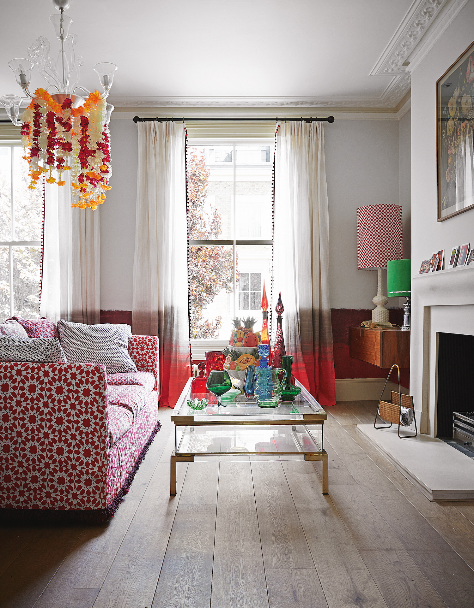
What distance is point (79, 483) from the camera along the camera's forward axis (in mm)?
1909

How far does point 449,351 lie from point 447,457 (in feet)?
2.56

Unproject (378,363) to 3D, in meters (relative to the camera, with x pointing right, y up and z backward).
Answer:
(1.23, -0.51, -3.70)

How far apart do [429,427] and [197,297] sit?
8.12 feet

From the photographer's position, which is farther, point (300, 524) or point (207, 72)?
point (207, 72)

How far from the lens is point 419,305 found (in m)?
3.21

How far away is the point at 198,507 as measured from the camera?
210 centimetres

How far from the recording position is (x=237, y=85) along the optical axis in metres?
3.96

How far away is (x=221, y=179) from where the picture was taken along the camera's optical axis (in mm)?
4504

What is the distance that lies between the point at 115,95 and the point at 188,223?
1415mm

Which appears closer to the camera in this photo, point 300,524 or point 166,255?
point 300,524

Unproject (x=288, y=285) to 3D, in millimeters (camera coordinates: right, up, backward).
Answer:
(519, 184, -4270)

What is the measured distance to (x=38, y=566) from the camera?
63.1 inches

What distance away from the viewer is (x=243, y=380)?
8.77 feet

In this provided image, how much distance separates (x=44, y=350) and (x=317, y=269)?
291 centimetres

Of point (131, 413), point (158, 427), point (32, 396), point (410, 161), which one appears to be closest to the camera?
point (32, 396)

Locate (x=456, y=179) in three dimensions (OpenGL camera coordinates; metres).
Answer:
(1.41, 0.80, -2.73)

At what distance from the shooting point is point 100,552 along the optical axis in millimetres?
1708

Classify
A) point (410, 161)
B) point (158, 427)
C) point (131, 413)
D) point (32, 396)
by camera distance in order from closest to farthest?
point (32, 396), point (131, 413), point (158, 427), point (410, 161)

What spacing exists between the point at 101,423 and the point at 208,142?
3416 mm

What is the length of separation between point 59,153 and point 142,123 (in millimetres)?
2213

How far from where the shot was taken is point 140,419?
270 centimetres

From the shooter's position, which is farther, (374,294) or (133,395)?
(374,294)
